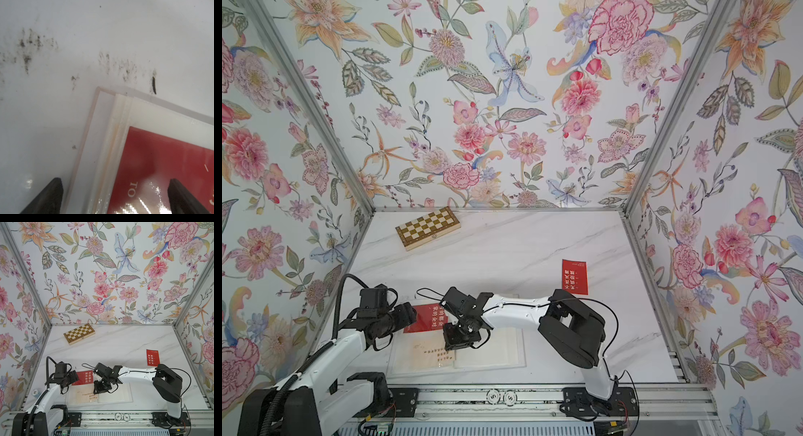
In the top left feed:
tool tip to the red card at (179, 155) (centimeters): 5.6
